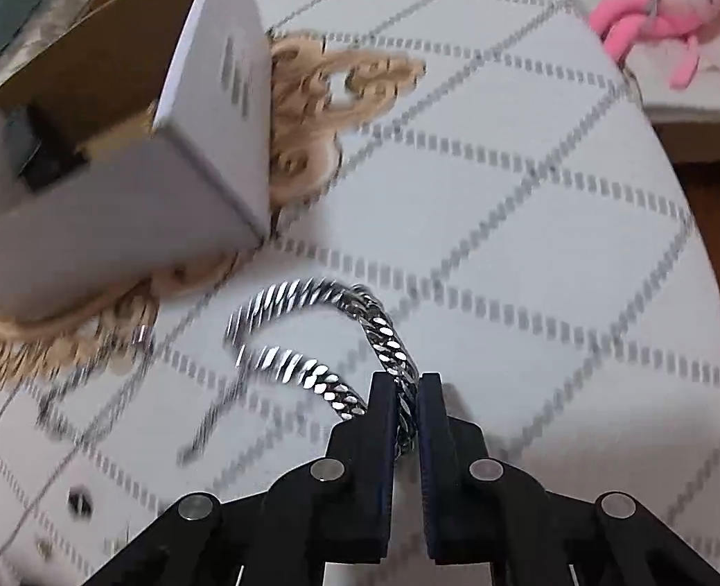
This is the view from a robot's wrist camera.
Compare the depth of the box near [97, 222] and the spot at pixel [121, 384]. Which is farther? The spot at pixel [121, 384] is the farther one.
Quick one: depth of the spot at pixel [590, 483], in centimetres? Looks like 10.5 cm.
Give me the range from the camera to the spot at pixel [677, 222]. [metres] 0.120 m or so.
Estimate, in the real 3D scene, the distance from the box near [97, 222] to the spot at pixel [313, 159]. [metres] The distance is about 0.087 m.
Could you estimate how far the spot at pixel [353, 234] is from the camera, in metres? The depth is 0.149 m.
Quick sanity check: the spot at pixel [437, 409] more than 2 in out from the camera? Yes.
